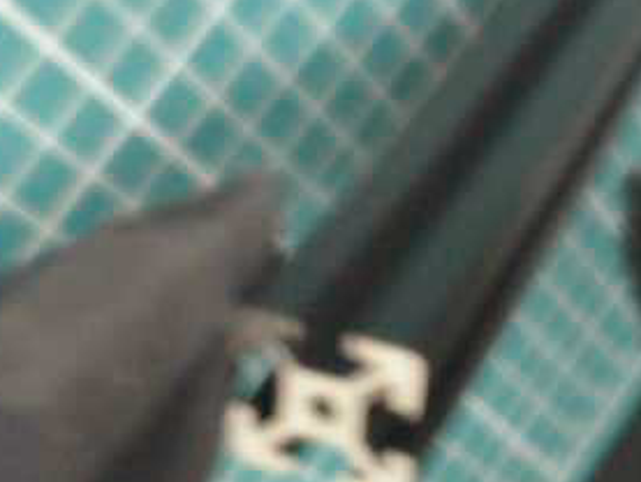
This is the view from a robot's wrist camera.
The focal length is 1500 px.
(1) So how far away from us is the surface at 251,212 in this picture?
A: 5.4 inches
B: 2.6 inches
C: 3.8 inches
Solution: A
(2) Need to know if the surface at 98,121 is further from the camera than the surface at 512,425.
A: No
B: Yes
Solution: A
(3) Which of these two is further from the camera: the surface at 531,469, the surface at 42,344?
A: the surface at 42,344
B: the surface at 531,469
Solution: B
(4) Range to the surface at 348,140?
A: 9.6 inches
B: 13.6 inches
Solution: A
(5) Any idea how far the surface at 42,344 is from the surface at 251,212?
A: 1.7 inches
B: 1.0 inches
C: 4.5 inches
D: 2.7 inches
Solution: A
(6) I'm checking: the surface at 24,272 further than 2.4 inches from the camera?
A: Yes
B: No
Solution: A
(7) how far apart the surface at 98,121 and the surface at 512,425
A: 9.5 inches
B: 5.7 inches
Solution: B
